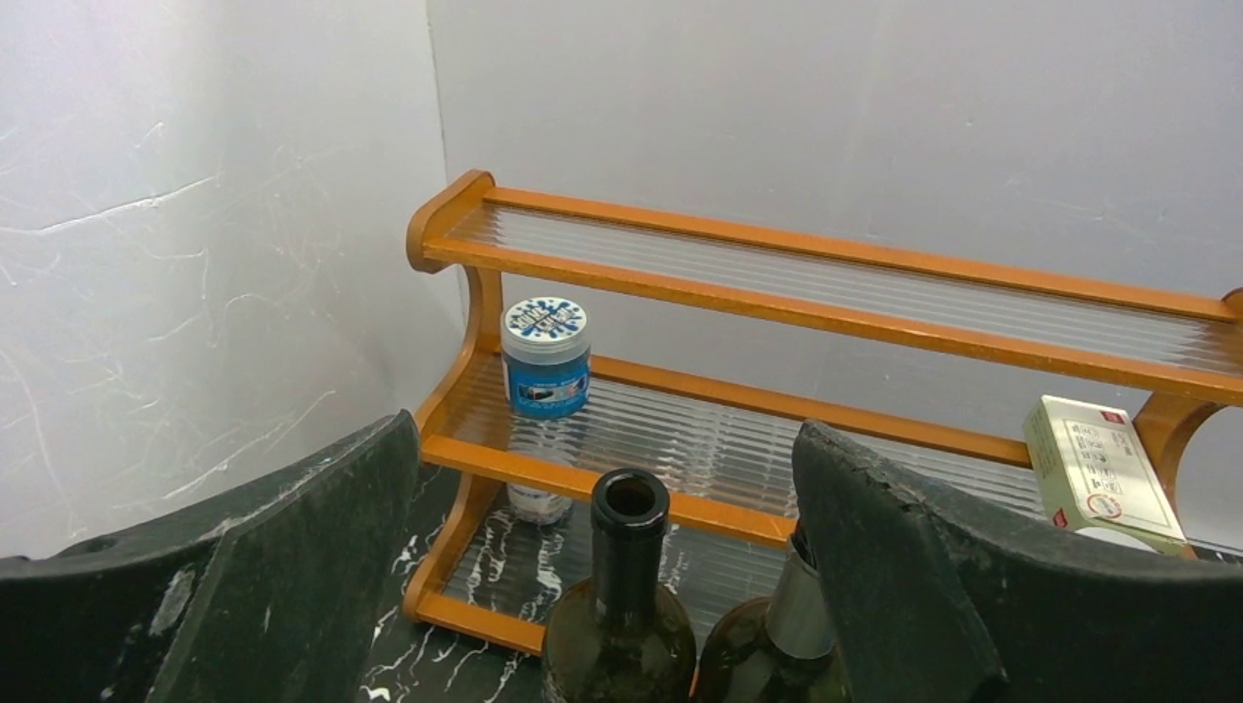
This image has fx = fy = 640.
1. Adding atmospheric haze in post, where far objects fade toward gray, which of the dark bottle at <619, 640> or the blue-lidded jar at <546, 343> would keep more of its original color?
The dark bottle.
2. If the blue-lidded jar were picked up and set down right beside the dark bottle at <619, 640>, would it have moved mostly away from the camera or toward the camera?
Toward the camera.
